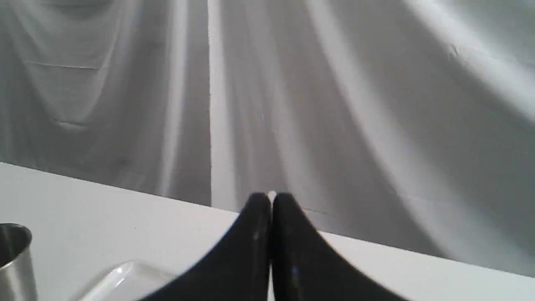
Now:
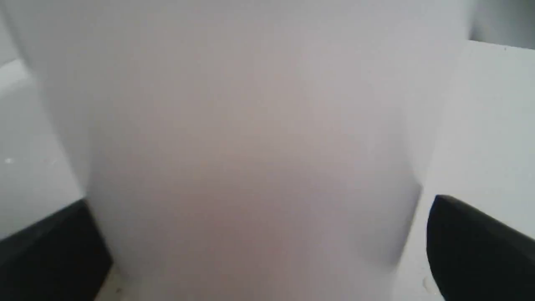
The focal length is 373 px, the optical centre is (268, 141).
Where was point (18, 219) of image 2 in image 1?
out of view
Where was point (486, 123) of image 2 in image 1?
out of view
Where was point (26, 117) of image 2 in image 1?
out of view
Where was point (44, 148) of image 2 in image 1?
out of view
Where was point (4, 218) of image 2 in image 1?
out of view
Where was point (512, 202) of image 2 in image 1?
out of view
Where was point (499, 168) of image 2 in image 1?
out of view
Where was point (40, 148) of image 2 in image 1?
out of view
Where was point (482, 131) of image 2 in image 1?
out of view
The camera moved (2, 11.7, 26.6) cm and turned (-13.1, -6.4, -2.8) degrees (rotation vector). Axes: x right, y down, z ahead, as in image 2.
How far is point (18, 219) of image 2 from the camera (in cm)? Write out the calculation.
Match in image 1: out of view, so can't triangulate
Estimated depth ≈ 16.8 cm
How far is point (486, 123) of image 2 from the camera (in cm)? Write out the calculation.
Match in image 1: out of view, so can't triangulate
Estimated depth ≈ 24.6 cm
